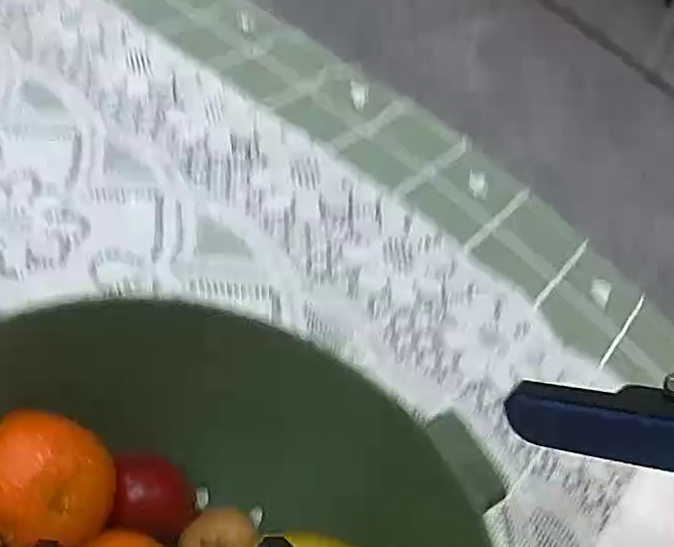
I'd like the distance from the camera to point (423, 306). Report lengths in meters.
0.37 m
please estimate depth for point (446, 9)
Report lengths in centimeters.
168 cm
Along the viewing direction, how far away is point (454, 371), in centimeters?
35 cm
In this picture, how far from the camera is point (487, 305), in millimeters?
387 mm
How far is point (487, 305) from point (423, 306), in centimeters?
4 cm
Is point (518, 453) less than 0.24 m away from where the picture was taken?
no
